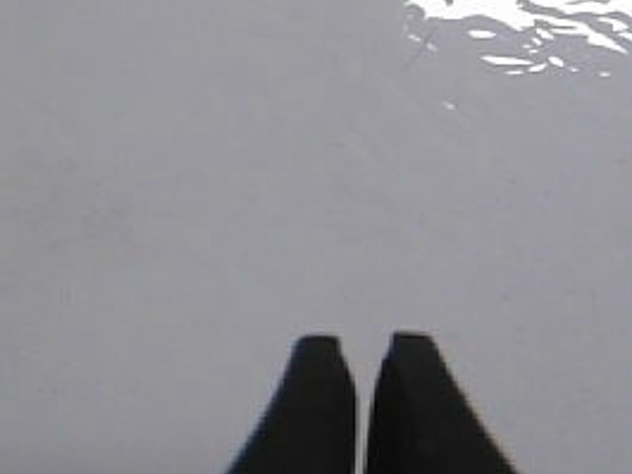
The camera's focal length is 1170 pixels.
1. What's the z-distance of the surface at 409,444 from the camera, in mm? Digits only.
93
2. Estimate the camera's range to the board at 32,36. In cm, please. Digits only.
32.4
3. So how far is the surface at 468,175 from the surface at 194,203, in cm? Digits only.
7.4
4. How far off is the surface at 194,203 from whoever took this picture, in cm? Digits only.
31.3
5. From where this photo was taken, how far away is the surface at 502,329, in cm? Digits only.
30.5
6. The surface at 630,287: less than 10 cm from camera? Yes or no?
no
